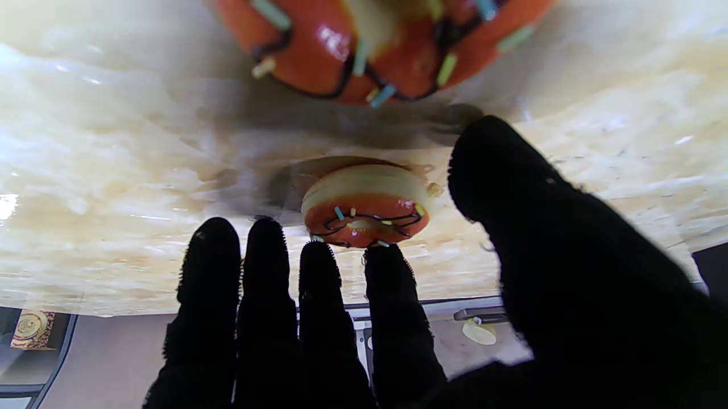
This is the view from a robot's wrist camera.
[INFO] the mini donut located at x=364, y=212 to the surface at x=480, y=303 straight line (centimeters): 48.3
